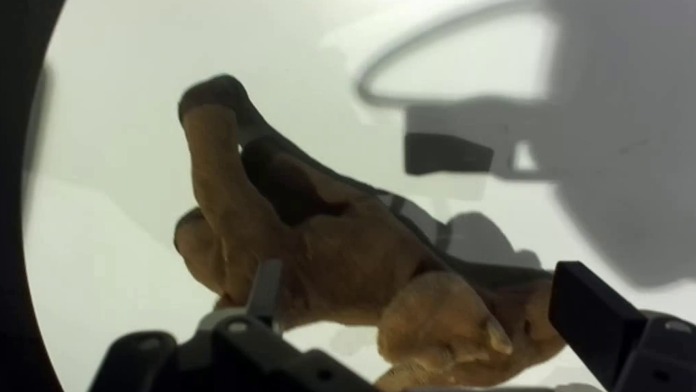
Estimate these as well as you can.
For this image, determine the depth of the spot at pixel (371, 95). 25.0 cm
For this image, determine the depth of the spot at pixel (501, 348). 21.2 cm
For this image, determine the depth of the spot at pixel (69, 137). 31.8 cm
For this image, determine the depth of the spot at pixel (367, 250). 23.6 cm
